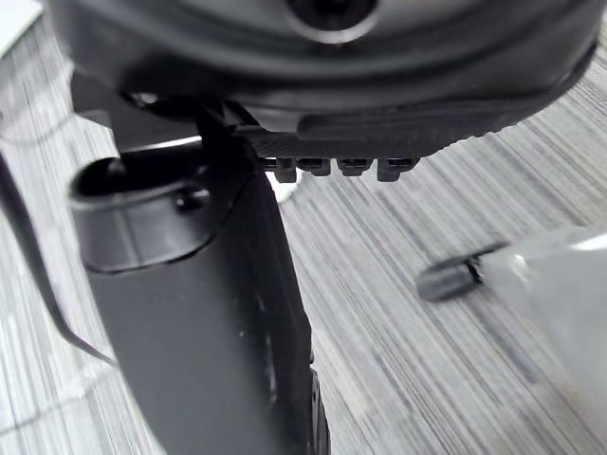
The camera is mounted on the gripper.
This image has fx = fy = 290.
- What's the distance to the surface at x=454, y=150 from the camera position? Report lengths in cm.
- Its depth is about 56.7 cm.
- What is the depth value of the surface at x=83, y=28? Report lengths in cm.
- 3.8 cm or so.
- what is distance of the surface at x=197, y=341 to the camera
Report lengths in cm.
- 5.0 cm from the camera.
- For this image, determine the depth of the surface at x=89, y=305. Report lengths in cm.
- About 84.1 cm from the camera.
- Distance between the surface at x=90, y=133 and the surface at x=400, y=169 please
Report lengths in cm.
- 116.8 cm or so.
